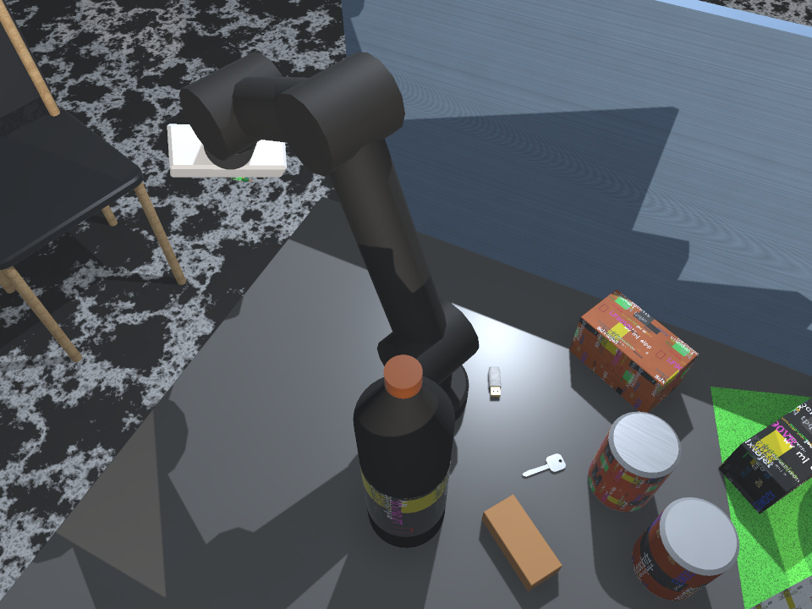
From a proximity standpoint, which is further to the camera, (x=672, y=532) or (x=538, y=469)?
(x=538, y=469)

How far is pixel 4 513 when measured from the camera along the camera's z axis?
1.707 meters

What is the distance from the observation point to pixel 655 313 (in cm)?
109.6

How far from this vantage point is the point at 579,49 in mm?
813

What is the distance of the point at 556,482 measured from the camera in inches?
30.89

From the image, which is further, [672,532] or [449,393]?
[449,393]

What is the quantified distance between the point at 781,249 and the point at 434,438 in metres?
0.614

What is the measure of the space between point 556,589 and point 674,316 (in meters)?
0.537

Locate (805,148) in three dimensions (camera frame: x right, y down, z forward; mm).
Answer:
(461, -180, 776)

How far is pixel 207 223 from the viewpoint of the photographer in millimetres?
2285

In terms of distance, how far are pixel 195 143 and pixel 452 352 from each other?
40.1 cm

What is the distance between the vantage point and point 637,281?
3.477 ft

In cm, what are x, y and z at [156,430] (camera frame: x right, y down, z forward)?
(-30.8, 15.6, 82.7)

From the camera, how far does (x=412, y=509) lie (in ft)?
2.106

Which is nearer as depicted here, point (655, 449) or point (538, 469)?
point (655, 449)

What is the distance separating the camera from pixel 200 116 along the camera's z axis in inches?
26.21

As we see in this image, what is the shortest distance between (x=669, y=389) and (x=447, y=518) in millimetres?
315
